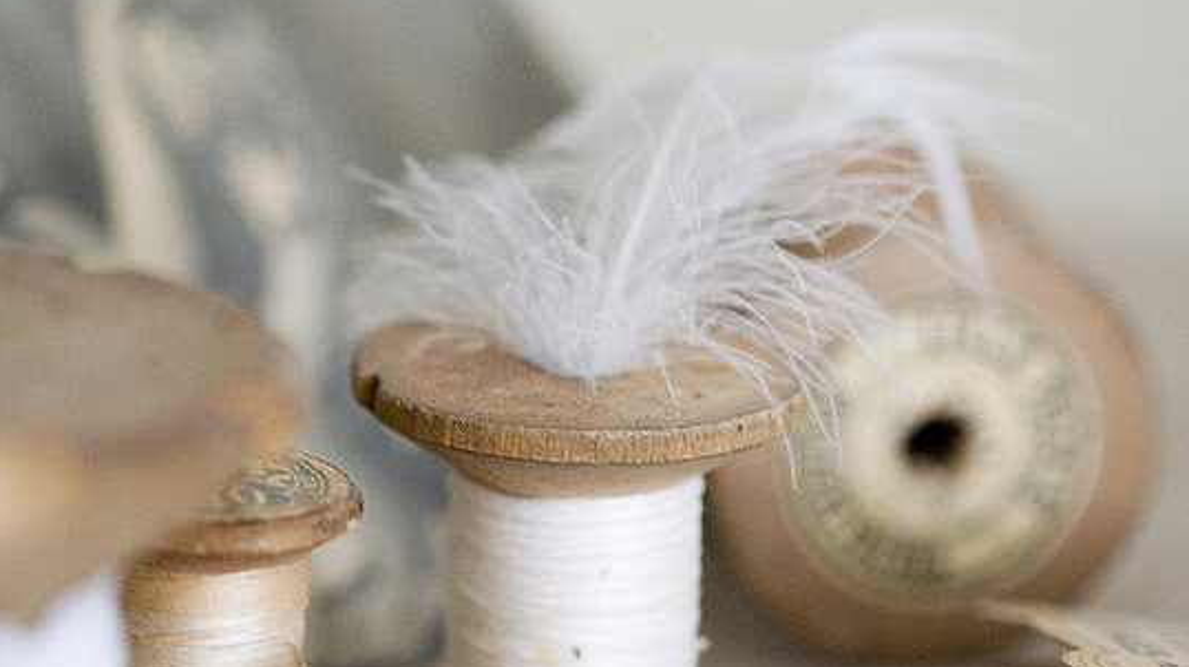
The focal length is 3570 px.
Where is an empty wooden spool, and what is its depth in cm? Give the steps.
Location: (953, 456)
Endpoints: (794, 630), (1095, 290)
Size in pixels = √((1095 - 794)² + (630 - 290)²) = 454 px
True size ≈ 4.7 cm
Depth = focal length · true size / size in pixels = 3570 · 4.7 / 454 = 37.0 cm
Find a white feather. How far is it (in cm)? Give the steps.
Location: (699, 210)
Endpoints: (352, 301), (1000, 107)
Size in pixels = √((1000 - 352)² + (301 - 107)²) = 676 px
True size ≈ 6.4 cm
Depth = focal length · true size / size in pixels = 3570 · 6.4 / 676 = 33.8 cm
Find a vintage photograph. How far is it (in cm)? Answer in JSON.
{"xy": [116, 109], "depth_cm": 39.2}
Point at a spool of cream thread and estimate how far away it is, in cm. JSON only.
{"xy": [591, 568], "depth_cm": 31.8}
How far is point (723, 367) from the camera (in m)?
0.320
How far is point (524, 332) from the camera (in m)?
0.323
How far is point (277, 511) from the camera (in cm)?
30.3
